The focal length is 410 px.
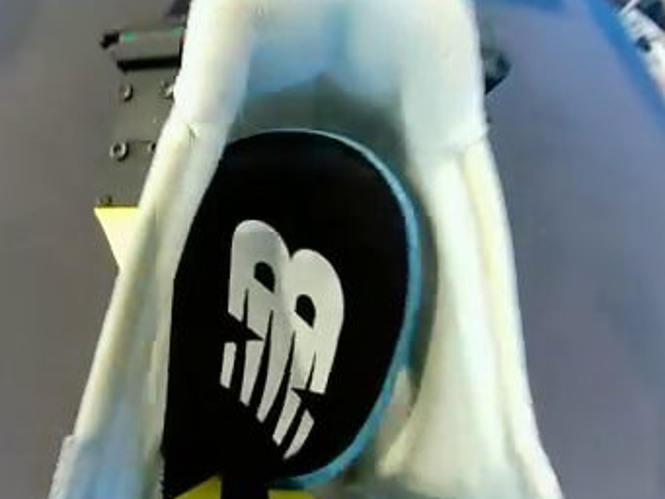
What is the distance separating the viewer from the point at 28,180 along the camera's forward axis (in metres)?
0.148

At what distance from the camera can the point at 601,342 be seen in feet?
0.578

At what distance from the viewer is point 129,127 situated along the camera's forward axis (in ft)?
0.354

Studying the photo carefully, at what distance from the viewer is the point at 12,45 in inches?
6.65

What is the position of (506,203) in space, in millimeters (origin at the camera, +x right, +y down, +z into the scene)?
(83, -24, 184)

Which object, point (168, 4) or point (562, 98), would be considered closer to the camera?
point (168, 4)

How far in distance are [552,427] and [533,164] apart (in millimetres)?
127

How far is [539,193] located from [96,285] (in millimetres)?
207

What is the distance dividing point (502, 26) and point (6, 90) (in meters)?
0.295

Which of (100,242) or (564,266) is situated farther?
(564,266)

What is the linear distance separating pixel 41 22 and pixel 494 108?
26.0 cm

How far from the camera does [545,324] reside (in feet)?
0.561

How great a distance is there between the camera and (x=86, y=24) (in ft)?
0.586

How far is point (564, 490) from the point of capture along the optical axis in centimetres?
15.2

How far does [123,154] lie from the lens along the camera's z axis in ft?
0.344

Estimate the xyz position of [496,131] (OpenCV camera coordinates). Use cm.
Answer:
(8.6, -6.2, 19.6)

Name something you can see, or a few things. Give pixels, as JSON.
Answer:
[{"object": "black insole", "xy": [291, 299]}, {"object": "shoe", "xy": [486, 427]}]

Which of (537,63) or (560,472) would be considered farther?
(537,63)
